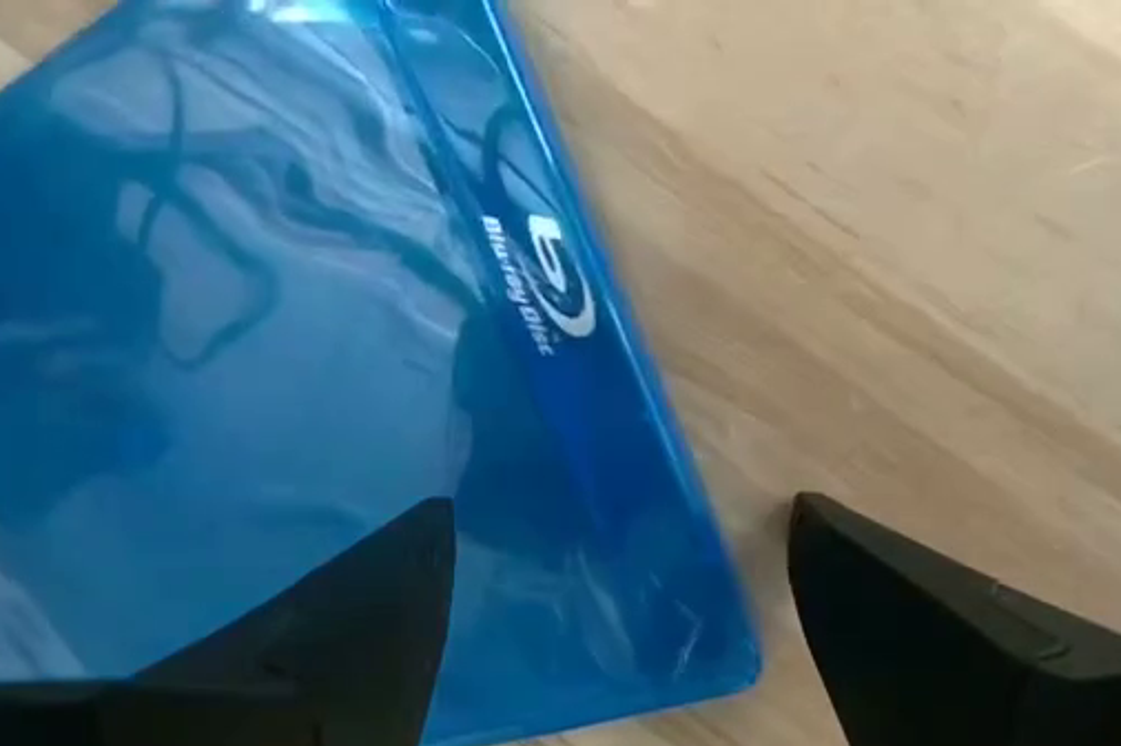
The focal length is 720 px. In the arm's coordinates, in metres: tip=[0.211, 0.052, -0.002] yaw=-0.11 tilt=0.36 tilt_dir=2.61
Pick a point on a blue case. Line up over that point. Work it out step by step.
Blue case: pixel (229, 308)
Where the gripper would land: (637, 504)
Error right in the picture ≈ -0.074 m
Error up in the picture ≈ 0.030 m
Picture right, in the arm's axes = (cos(yaw), sin(yaw)) = (cos(-0.11), sin(-0.11)) = (0.994, -0.110)
Picture up, in the arm's axes = (-sin(yaw), cos(yaw)) = (0.110, 0.994)
Move = error right * picture right + error up * picture up = -0.074 * (0.994, -0.110) + 0.030 * (0.110, 0.994) = (-0.070, 0.038) m
New position = tip + move = (0.211, 0.052) + (-0.070, 0.038) = (0.141, 0.090) m
Length of the move = sqrt((-0.070)^2 + 0.038^2) = 0.080 m
Already lined up (within 0.02 m)? 0.080 >= 0.02, so no
